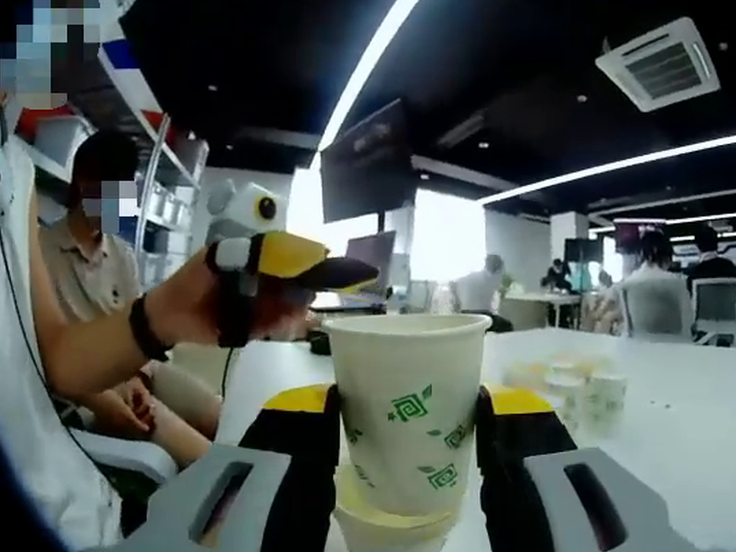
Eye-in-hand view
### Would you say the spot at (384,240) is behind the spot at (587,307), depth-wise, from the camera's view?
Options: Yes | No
No

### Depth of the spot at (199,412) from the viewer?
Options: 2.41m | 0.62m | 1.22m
0.62m

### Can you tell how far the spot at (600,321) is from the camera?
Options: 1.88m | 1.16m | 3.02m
3.02m

